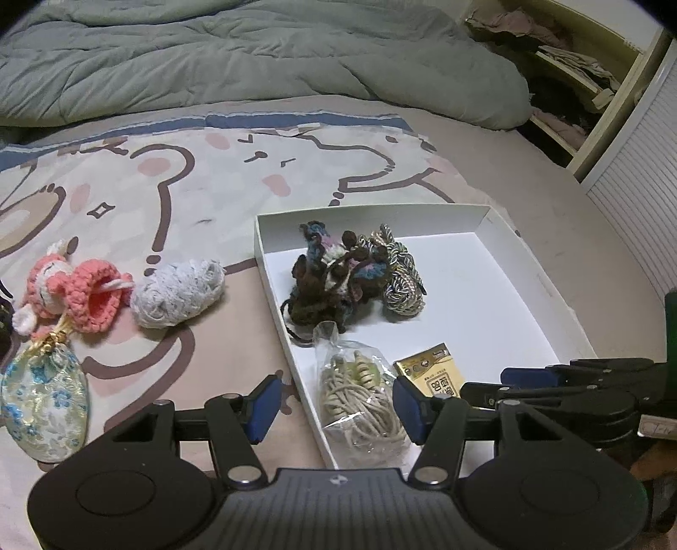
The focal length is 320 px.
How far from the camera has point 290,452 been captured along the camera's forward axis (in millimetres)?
207

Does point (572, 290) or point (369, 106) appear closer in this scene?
point (572, 290)

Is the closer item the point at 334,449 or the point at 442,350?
the point at 334,449

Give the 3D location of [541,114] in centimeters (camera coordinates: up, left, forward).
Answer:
(74.8, -78.3, 85.1)

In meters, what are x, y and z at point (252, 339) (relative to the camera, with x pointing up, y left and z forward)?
(-0.025, 0.069, 0.250)

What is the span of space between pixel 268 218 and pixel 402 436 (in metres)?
0.208

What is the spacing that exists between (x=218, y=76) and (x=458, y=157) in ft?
1.741

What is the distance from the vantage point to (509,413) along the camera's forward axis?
0.277 feet

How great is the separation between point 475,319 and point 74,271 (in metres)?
0.380

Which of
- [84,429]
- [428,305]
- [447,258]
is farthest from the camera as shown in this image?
[447,258]

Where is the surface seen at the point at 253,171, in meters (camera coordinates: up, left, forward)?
(0.177, 0.109, 0.368)

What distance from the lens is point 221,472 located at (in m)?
0.061

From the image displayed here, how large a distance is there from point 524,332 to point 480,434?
29.7 cm

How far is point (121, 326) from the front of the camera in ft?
0.710

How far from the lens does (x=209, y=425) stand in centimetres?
8.1

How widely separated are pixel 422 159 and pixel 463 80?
22.32 inches

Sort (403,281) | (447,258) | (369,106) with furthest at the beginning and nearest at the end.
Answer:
1. (369,106)
2. (447,258)
3. (403,281)

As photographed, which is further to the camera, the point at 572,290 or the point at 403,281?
the point at 572,290

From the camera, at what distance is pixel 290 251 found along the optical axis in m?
0.306

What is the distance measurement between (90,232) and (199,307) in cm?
17.7

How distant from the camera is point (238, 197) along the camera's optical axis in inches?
13.20

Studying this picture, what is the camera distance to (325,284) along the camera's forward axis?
23.9cm

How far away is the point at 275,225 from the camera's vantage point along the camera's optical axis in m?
0.278
